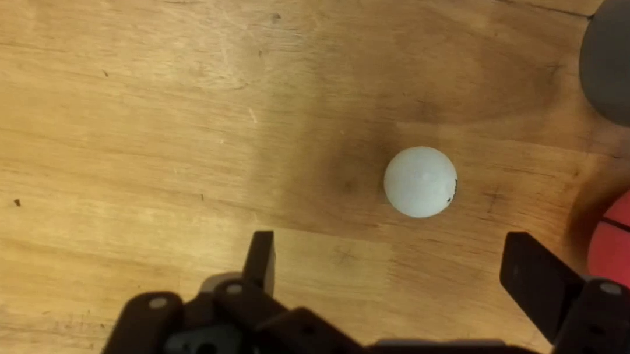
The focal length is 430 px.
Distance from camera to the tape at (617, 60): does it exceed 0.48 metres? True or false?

False.

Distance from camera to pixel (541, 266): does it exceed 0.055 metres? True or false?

True.

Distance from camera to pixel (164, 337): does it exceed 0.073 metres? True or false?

True.

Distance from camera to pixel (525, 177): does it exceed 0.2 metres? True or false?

True.

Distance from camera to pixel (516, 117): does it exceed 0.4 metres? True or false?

False.

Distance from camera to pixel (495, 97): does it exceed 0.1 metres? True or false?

True.

